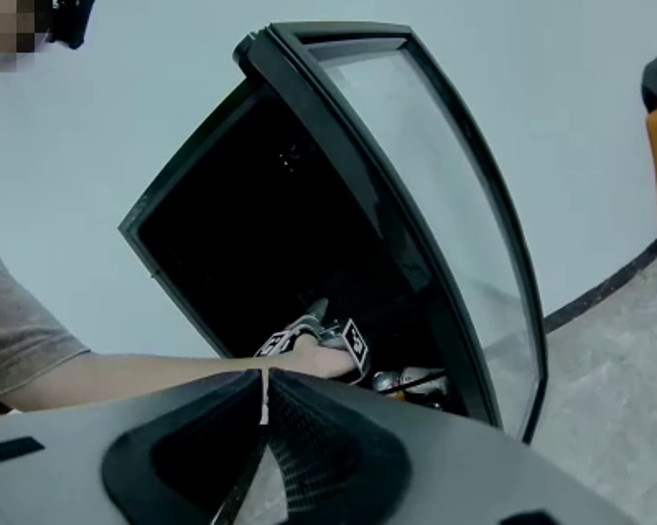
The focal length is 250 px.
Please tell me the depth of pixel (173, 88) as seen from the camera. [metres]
0.539
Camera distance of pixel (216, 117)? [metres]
0.227
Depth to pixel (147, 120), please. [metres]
0.576
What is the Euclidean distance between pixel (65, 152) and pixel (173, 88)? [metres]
0.626
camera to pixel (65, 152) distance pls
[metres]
0.596
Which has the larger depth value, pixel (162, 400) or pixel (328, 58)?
pixel (328, 58)
